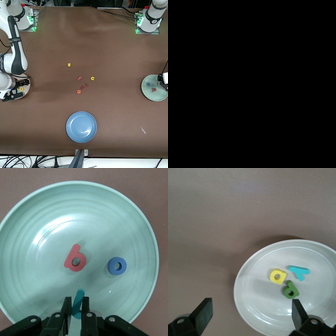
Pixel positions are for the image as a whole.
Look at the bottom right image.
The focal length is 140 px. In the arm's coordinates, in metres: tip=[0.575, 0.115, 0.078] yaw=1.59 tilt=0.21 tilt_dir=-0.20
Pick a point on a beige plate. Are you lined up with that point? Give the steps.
Beige plate: at (324, 297)
Going straight down, the gripper lands at: (257, 273)
Error right in the image ≈ 0.122 m
Error up in the image ≈ -0.048 m
Image right, in the arm's axes = (cos(yaw), sin(yaw)) = (cos(1.59), sin(1.59)) = (-0.019, 1.000)
Image up, in the arm's axes = (-sin(yaw), cos(yaw)) = (-1.000, -0.019)
Move = error right × image right + error up × image up = 0.122 × (-0.019, 1.000) + (-0.048) × (-1.000, -0.019) = (0.046, 0.123) m
New position = tip + move = (0.575, 0.115) + (0.046, 0.123) = (0.621, 0.238) m
Length of the move = √(0.046² + 0.123²) = 0.131 m
Lined up (within 0.02 m)? 0.131 ≥ 0.02, so no
